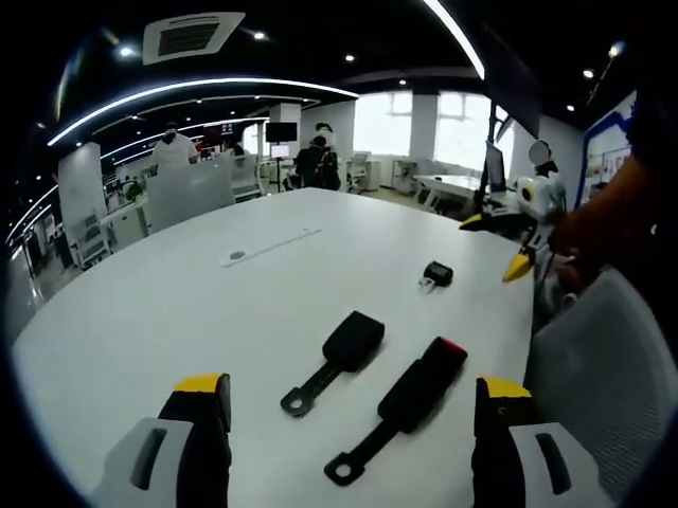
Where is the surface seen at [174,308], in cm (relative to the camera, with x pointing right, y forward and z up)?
(-32.7, 31.8, -7.2)

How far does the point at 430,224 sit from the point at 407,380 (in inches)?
23.69

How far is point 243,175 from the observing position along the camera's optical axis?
8.101ft

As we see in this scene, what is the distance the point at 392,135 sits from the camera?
4.472 meters

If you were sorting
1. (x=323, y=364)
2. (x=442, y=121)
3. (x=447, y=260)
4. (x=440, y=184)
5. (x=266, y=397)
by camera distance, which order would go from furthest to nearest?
(x=442, y=121), (x=440, y=184), (x=447, y=260), (x=323, y=364), (x=266, y=397)

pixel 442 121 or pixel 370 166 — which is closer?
pixel 442 121

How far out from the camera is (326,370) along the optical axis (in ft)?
0.787

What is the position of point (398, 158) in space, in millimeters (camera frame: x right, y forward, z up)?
(1108, 4600, 2552)

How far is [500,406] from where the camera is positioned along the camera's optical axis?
0.060 m

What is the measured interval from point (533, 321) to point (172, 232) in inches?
45.00

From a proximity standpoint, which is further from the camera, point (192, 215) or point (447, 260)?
point (192, 215)

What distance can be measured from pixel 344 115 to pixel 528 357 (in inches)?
250.34

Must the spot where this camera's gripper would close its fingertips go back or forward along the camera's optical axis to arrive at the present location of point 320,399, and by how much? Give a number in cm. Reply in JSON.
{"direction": "forward", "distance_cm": 10.0}

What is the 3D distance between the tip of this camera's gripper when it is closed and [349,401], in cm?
13.1

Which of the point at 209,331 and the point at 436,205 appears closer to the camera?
the point at 209,331

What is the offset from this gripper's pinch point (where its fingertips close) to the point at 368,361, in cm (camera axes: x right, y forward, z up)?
(1.9, 14.7, -5.6)

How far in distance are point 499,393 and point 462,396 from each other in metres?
0.185

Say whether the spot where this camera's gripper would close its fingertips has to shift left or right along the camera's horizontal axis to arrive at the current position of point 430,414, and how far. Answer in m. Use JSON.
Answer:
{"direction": "right", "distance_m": 0.084}

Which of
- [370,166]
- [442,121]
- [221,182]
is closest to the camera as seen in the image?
[221,182]

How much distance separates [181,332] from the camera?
0.899 ft

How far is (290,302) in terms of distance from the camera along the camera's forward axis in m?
0.357

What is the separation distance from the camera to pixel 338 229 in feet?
2.113

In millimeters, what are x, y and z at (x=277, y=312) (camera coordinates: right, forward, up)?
(-115, 334, -68)

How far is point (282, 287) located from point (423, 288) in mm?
257

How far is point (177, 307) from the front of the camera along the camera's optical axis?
0.321 metres

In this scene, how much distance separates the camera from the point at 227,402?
0.080 metres

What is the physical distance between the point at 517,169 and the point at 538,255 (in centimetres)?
417.1
